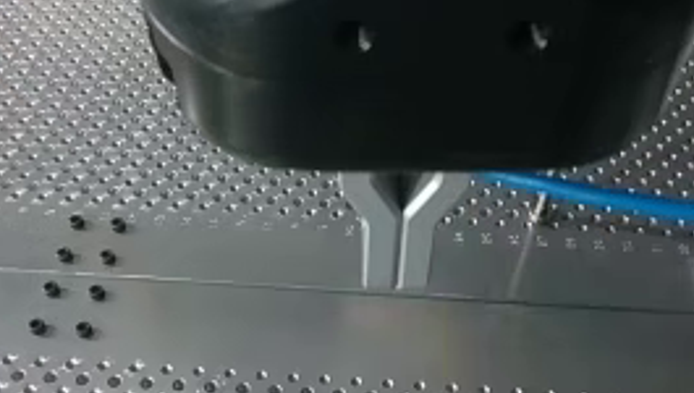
The surface at [595, 378] is at a depth of 50.0 cm.
Looking at the surface at [14, 320] and the surface at [82, 187], the camera sits closer to the surface at [14, 320].
The z-distance from the camera to the surface at [64, 352] is 50.2 cm.
Relative to the camera, the surface at [150, 370] sits at a depth of 49.5 cm.
The camera is separated from the surface at [496, 271] by 55.7 cm.
In this image, the depth of the surface at [271, 279] is roughly 54.6 cm.
